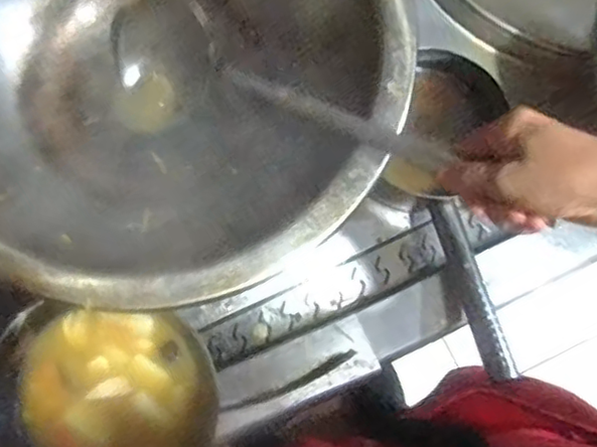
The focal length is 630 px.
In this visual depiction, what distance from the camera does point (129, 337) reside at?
582 mm

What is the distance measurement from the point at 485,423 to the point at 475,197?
0.183 meters

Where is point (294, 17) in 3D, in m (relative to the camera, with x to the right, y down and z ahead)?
(-0.009, -0.222, 0.697)

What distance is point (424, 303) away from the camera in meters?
0.769

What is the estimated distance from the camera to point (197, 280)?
0.556 metres

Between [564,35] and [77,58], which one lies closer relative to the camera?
[77,58]

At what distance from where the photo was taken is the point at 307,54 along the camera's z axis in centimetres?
69.3

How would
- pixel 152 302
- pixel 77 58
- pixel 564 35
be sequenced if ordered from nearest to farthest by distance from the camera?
pixel 152 302 < pixel 77 58 < pixel 564 35

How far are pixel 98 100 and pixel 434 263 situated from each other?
461 mm

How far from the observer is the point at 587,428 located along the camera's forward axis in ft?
1.707

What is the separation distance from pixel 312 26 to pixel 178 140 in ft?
0.647

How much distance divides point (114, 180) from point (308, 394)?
33.1 cm

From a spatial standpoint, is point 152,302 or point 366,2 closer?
point 152,302

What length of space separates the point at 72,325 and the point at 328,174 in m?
0.280

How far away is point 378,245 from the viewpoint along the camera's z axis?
82.7 centimetres

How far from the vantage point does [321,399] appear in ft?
2.370

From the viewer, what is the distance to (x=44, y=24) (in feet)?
2.308

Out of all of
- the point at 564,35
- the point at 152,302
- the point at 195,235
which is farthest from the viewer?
the point at 564,35

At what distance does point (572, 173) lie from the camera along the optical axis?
46.4 centimetres

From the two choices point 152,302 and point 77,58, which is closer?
point 152,302

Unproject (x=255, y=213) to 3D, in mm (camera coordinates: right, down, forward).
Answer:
(-45, -9, 601)

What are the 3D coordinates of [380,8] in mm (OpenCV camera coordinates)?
(74, -211, 649)

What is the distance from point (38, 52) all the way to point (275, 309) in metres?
0.421
